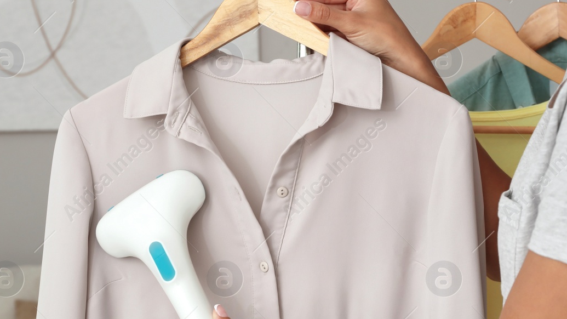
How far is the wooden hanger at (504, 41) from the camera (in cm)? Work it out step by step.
Opposite edges: (422, 45), (565, 71)
Actual span ≈ 27.6 cm
Apparent span = √((565 − 422)² + (71 − 45)²) = 145 px
Focal length ≈ 660 px
Depth = focal length × actual span ÷ apparent span = 660 × 27.6 ÷ 145 = 125.6 cm
